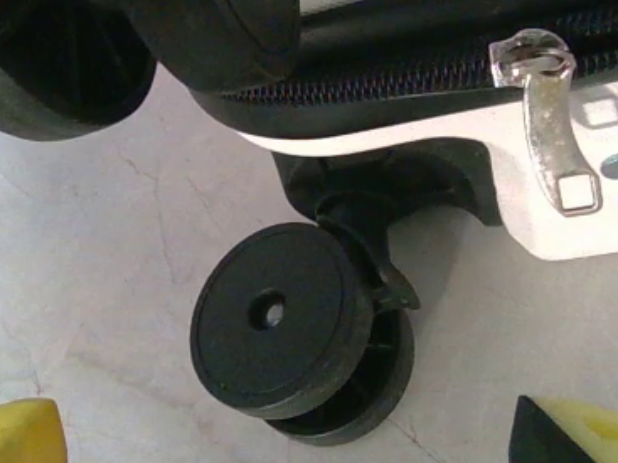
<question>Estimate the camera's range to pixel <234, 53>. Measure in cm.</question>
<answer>10.0</answer>
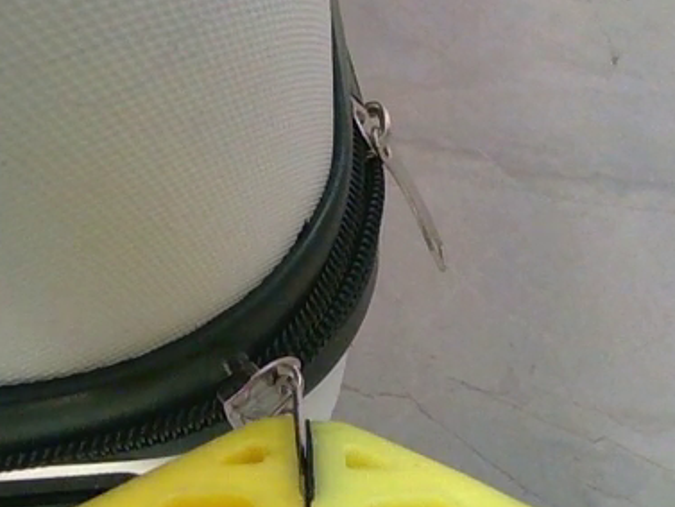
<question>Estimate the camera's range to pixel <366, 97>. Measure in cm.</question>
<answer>32.8</answer>
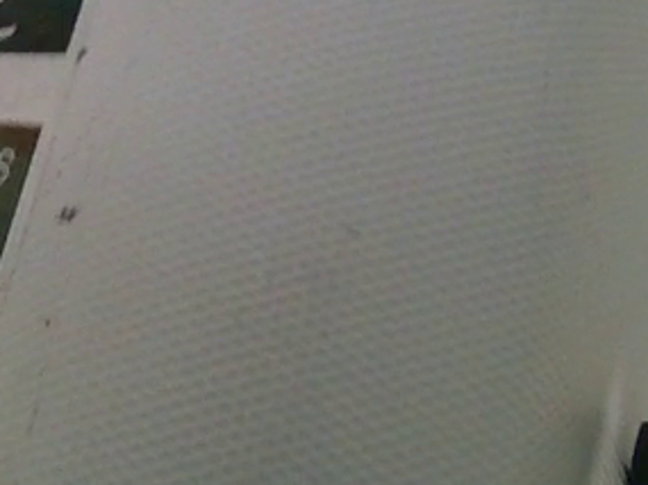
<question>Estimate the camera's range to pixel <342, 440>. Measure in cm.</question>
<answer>10.9</answer>
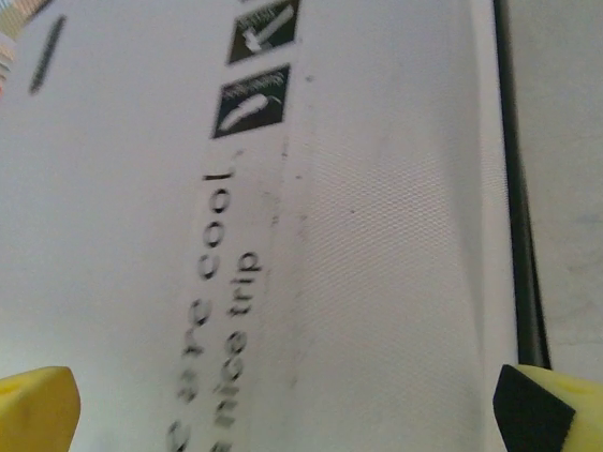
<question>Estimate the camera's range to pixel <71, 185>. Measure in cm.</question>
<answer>17.9</answer>
